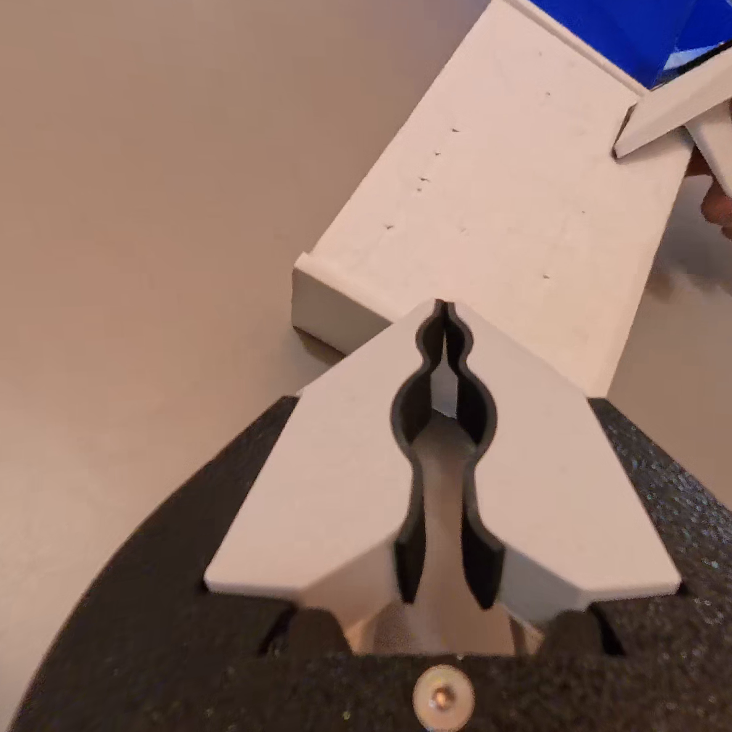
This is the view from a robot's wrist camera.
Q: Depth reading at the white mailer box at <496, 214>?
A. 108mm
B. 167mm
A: B
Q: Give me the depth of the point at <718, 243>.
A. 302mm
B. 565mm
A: A
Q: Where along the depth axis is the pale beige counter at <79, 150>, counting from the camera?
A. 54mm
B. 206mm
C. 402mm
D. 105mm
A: B
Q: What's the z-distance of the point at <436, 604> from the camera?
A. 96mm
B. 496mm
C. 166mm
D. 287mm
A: C
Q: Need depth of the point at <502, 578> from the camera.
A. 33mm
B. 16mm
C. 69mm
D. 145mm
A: C
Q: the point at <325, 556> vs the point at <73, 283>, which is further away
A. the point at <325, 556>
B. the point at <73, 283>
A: B
